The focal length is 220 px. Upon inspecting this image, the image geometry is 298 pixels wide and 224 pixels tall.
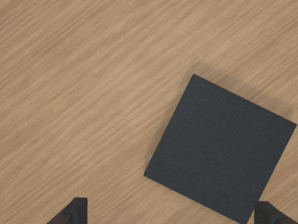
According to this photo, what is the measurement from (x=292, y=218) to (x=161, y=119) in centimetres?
15.4

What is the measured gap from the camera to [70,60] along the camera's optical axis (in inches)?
8.11

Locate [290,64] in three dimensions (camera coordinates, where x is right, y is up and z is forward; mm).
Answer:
(131, 43, 202)

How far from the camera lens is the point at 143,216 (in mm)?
207

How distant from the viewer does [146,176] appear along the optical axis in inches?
7.78

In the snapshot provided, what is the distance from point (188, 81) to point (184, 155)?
0.069 metres

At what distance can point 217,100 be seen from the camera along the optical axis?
0.195m

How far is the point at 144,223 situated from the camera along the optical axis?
207 mm

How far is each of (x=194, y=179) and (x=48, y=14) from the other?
0.204m

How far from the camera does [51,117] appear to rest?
20.7cm

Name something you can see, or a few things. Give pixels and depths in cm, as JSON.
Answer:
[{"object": "tile", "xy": [219, 149], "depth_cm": 19.6}]

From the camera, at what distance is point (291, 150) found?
204 mm

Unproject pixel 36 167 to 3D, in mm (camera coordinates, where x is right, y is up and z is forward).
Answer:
(-108, -53, 208)

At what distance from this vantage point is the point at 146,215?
0.679ft

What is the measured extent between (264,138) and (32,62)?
0.226 metres
